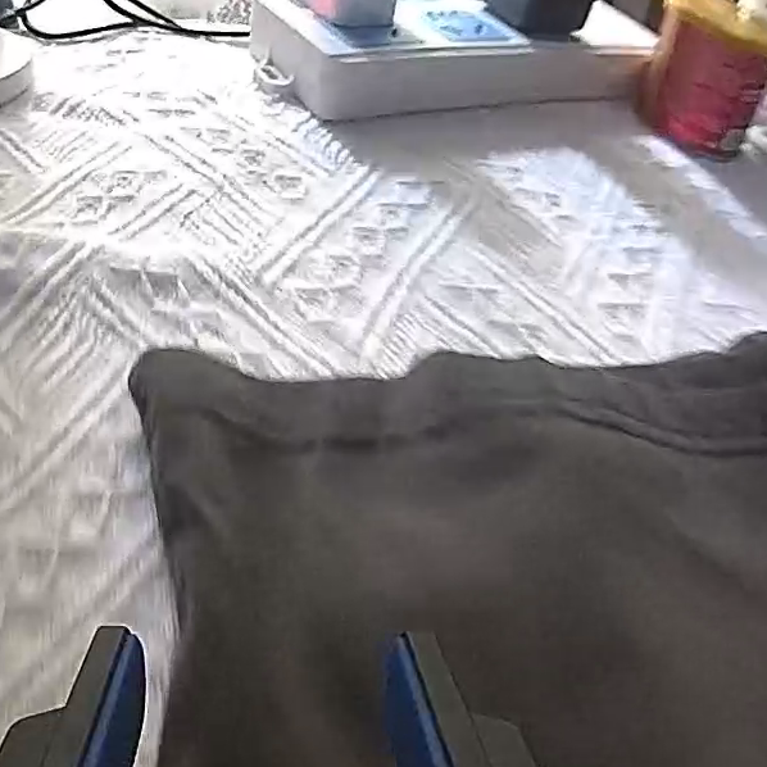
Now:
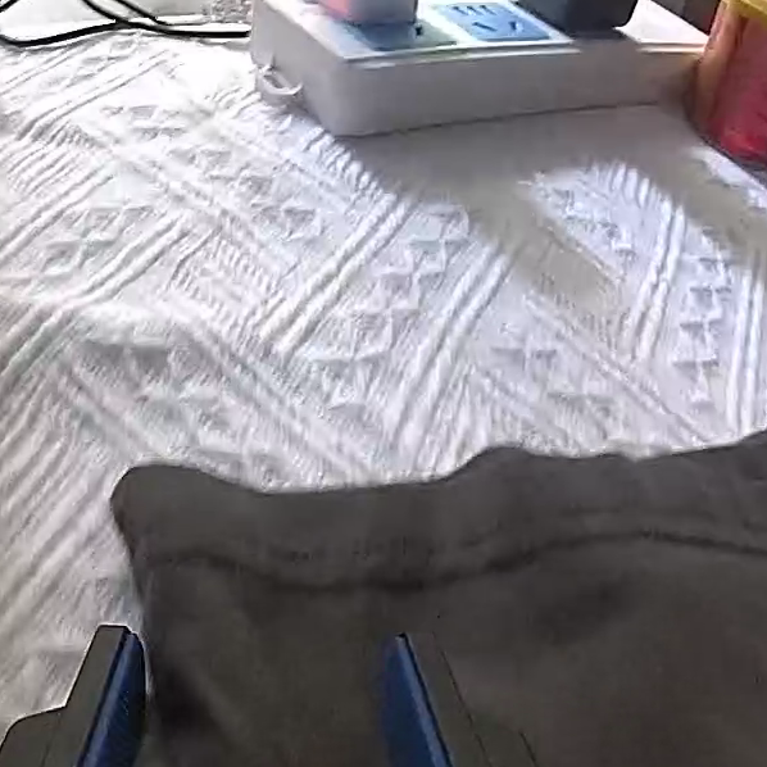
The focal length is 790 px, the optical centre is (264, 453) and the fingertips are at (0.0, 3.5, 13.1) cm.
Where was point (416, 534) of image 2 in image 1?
[368, 411]
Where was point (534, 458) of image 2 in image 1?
[468, 358]
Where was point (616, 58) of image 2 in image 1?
[570, 58]
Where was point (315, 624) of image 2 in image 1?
[286, 470]
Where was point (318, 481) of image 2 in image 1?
[294, 374]
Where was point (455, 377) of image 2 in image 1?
[410, 305]
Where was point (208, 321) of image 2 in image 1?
[209, 257]
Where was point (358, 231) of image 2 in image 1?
[336, 194]
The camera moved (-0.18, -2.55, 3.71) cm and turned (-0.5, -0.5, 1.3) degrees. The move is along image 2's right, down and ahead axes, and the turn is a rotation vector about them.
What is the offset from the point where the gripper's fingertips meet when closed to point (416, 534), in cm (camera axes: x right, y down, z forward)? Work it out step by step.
Match in image 1: (368, 411)
Lens distortion: small
Corrected for the turn = (368, 411) rotated by (0.5, 0.5, -1.3) degrees = (374, 402)
Disparity in y = 402 - 534 = -132 px
Pixels from centre = 402 - 453 = -51 px
Depth = (focal length · move down - pixels from centre · move ahead) / disparity = (790 · (-2.55) - (-51) · 3.71) / (-132) = (-2014.5 - (-189.21)) / (-132) = -1825.29 / (-132) = 13.8 cm
Right of the camera = (x - centre x) · depth / focal length = (416 - 264) · 13.8 / 790 = 2.7 cm
Down from the camera = (y - centre y) · depth / focal length = (534 - 453) · 13.8 / 790 = 1.4 cm
Offset = (right, down, depth) - fingertips = (2.7, 1.4, 13.8) - (0.0, 3.5, 13.1) = (2.7, -2.1, 0.7) cm
Between the fingers? maybe
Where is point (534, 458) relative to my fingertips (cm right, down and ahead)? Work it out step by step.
Match in image 1: (468, 358)
Lens distortion: small
Corrected for the turn = (468, 358) rotated by (0.5, 0.5, -1.3) degrees = (473, 346)
Disparity in y = 346 - 458 = -112 px
Pixels from centre = 346 - 453 = -107 px
Depth = (focal length · move down - pixels from centre · move ahead) / disparity = (790 · (-2.55) - (-107) · 3.71) / (-112) = (-2014.5 - (-396.97)) / (-112) = -1617.53 / (-112) = 14.4 cm
Right of the camera ≈ 5.1 cm
Down from the camera ≈ 0.1 cm
Offset = (right, down, depth) - fingertips = (5.1, 0.1, 14.4) - (0.0, 3.5, 13.1) = (5.1, -3.4, 1.3) cm
Between the fingers? no
